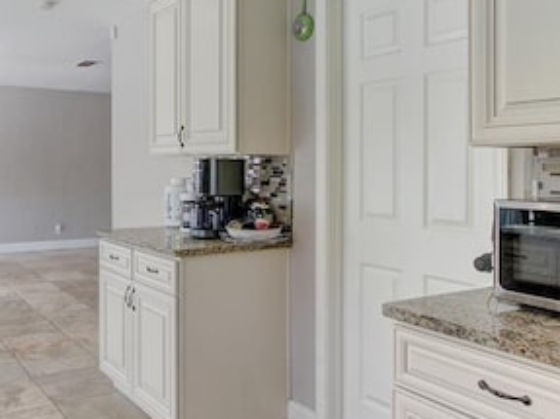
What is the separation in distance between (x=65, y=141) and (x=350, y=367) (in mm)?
7227

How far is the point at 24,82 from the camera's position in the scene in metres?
8.07

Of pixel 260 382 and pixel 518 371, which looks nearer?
pixel 518 371

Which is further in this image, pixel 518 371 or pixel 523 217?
pixel 523 217

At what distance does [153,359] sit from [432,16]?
200cm

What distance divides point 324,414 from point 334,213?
3.00ft

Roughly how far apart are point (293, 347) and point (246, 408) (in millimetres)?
364

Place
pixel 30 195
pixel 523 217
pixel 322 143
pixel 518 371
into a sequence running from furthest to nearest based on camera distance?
pixel 30 195, pixel 322 143, pixel 523 217, pixel 518 371

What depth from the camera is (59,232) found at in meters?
9.02

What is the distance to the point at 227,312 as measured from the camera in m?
2.91

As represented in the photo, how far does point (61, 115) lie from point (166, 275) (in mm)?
6868

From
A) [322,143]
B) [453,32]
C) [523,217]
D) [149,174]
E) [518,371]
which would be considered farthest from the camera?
[149,174]

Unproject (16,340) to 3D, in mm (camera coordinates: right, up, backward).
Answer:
(-1972, -978, -4372)

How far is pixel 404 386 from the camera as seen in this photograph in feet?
5.59

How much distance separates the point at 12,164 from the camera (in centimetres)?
843

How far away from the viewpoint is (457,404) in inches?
62.0

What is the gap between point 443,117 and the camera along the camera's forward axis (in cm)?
247

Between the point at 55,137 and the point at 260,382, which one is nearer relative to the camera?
the point at 260,382

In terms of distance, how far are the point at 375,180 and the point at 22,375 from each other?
250 centimetres

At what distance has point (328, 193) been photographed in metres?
2.84

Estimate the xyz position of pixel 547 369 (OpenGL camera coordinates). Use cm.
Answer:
(54, -33, -140)

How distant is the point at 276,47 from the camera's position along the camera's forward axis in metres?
2.95

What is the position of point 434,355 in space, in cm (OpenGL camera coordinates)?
(37, -36, -163)
